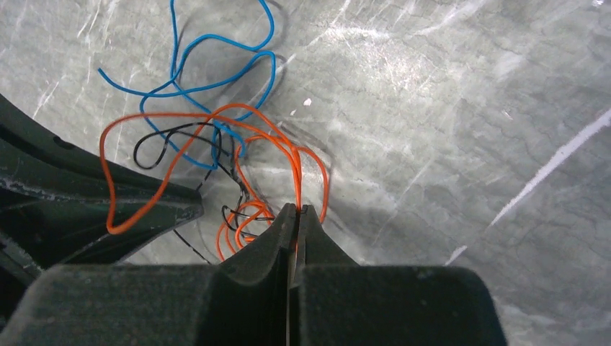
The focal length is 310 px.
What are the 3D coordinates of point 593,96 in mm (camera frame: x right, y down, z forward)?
(101, -27, 110)

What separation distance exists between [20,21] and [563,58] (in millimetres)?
386

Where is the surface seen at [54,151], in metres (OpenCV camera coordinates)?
(-0.115, -0.009, 0.139)

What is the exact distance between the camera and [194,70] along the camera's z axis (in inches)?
7.48

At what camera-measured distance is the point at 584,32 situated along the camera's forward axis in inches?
4.25

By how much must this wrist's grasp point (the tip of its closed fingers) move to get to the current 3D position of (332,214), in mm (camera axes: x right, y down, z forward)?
(17, 4, 16)

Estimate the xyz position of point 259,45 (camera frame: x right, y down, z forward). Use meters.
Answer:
(-0.027, -0.067, 0.166)

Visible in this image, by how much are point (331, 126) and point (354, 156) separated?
0.019m

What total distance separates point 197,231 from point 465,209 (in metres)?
0.168

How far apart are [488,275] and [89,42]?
297 mm

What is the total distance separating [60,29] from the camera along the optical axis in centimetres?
24.4

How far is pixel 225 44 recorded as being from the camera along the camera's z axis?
0.176 meters

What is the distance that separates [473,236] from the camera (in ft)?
0.448

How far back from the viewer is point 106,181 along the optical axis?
152 millimetres

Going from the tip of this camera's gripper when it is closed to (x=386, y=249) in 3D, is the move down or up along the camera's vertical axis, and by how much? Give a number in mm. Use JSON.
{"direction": "down", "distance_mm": 20}

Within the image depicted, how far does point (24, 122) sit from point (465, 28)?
18.9 centimetres

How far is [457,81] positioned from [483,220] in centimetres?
6.0

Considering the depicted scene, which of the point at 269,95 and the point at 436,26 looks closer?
the point at 436,26

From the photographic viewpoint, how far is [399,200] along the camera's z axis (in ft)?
0.487

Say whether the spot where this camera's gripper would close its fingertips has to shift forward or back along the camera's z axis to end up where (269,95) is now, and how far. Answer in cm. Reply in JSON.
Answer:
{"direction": "forward", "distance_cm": 2.1}

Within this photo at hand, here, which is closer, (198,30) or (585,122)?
(585,122)

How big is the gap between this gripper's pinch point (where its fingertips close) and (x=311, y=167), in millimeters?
27

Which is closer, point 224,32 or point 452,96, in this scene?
point 452,96

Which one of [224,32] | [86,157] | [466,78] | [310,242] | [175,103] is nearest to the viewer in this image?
[310,242]

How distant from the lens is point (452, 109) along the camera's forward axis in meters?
0.131

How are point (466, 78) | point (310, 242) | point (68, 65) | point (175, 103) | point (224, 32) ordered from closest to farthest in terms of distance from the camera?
point (310, 242) → point (466, 78) → point (224, 32) → point (175, 103) → point (68, 65)

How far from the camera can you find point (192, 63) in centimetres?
19.0
